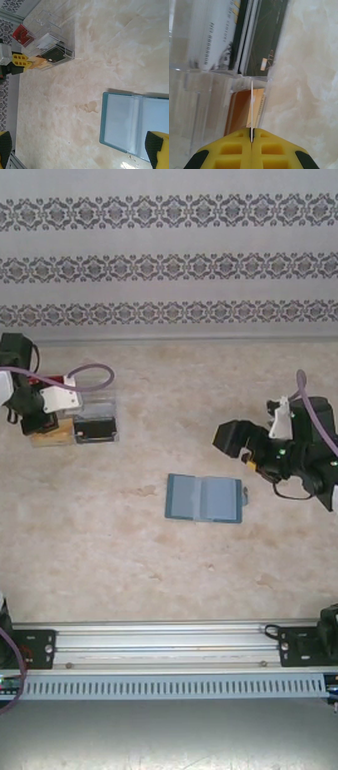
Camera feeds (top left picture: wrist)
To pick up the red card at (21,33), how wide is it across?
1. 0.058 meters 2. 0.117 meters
1. 0.058 meters
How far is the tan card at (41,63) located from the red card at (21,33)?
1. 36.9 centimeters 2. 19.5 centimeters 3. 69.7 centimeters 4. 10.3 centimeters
4. 10.3 centimeters
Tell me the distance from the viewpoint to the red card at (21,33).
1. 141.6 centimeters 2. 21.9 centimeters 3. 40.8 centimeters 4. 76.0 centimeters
3. 40.8 centimeters
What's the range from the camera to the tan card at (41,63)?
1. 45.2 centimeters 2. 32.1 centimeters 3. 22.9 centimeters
1. 45.2 centimeters
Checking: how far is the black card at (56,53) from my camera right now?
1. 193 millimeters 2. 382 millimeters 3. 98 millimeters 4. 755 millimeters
2. 382 millimeters
